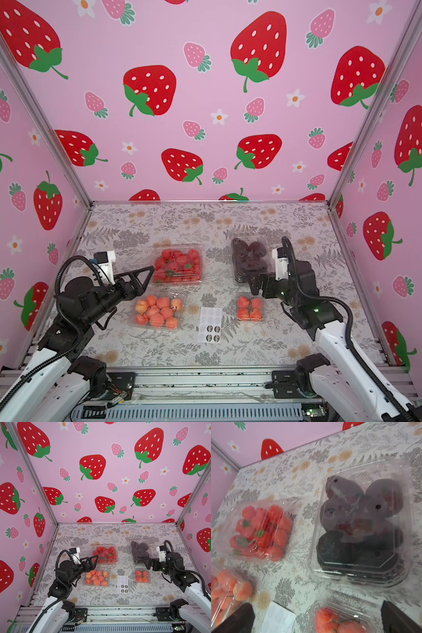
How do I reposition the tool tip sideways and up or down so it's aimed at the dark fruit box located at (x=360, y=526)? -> 6 centimetres right; 1 centimetre up
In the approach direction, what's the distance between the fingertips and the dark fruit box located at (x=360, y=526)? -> 12 centimetres
